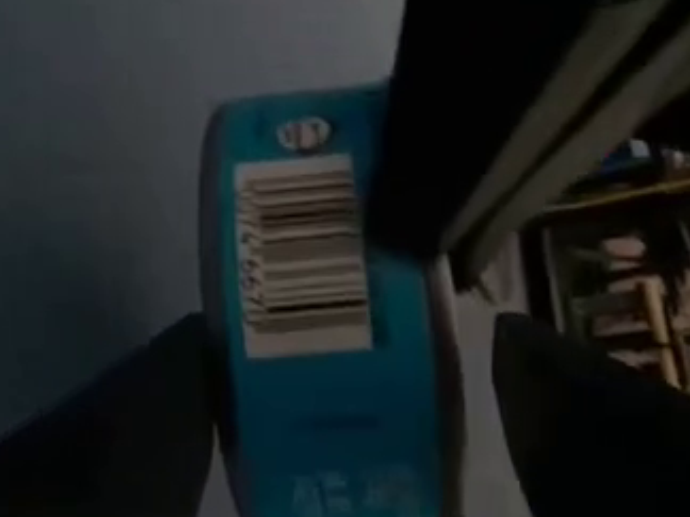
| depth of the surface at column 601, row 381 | 8.2cm |
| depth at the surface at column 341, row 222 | 9.4cm |
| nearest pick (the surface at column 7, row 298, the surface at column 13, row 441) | The surface at column 13, row 441 |
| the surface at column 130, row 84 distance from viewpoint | 17.3cm |
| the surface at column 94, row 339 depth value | 14.8cm |
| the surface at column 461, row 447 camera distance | 9.5cm |
